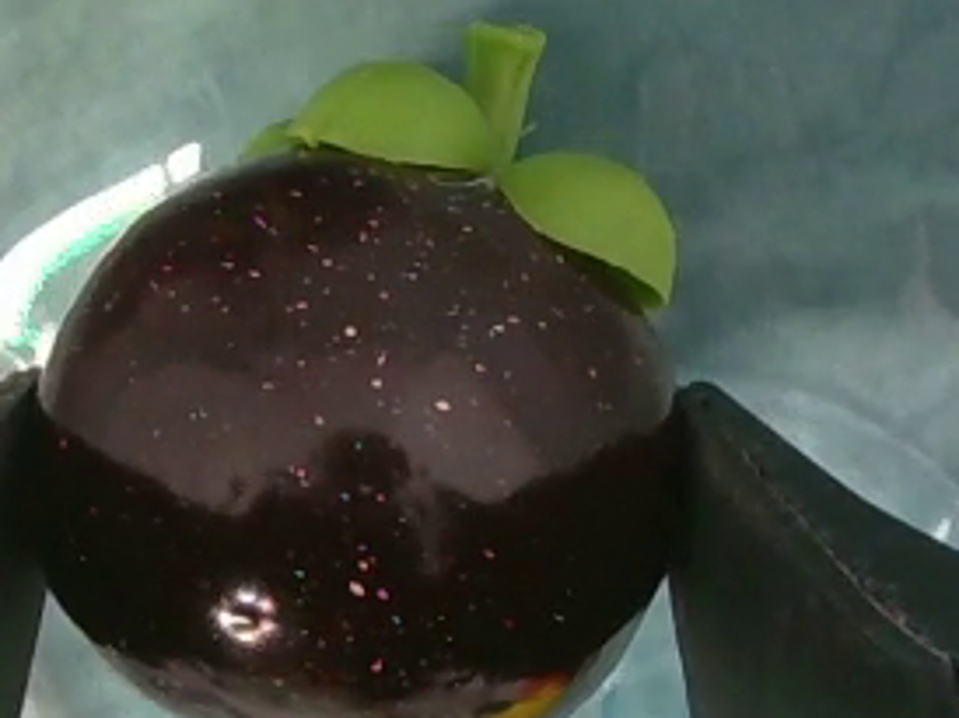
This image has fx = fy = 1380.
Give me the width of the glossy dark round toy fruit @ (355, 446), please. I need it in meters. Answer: I'd say 0.07 m.
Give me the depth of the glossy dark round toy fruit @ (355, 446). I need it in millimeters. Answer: Roughly 117 mm.
